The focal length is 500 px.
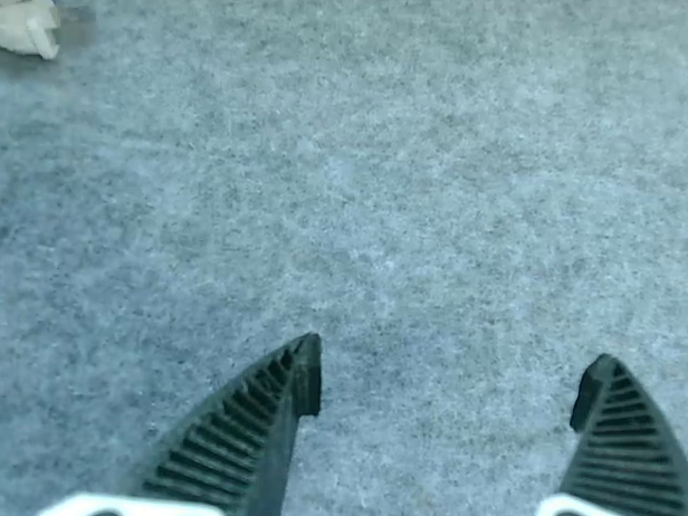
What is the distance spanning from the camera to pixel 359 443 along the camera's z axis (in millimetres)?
153

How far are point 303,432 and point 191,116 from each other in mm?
122

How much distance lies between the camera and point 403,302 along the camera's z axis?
0.553 feet

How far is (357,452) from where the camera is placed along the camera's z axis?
0.152m

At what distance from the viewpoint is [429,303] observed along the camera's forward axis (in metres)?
0.169

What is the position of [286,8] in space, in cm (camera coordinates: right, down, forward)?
(-2.4, -10.5, 21.4)

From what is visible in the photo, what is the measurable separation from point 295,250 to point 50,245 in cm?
8.1

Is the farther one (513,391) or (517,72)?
(517,72)

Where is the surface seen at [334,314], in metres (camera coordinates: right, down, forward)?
(-0.003, 0.019, 0.166)

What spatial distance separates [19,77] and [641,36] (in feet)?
0.847

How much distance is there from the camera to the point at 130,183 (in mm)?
181

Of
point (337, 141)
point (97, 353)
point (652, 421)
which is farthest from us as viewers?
point (337, 141)

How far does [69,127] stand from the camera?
188mm

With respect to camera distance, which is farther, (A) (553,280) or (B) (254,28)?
(B) (254,28)

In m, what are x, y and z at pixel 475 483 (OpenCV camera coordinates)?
(0.040, 0.068, 0.151)

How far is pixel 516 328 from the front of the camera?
0.550 ft

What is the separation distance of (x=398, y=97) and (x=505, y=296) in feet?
0.291

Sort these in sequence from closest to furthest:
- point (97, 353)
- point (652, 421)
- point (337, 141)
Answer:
point (652, 421) < point (97, 353) < point (337, 141)

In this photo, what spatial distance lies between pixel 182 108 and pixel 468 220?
115 millimetres

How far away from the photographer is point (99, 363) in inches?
6.24

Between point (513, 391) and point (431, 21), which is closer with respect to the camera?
point (513, 391)

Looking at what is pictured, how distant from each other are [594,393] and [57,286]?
159 millimetres

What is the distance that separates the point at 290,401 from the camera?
0.338 ft
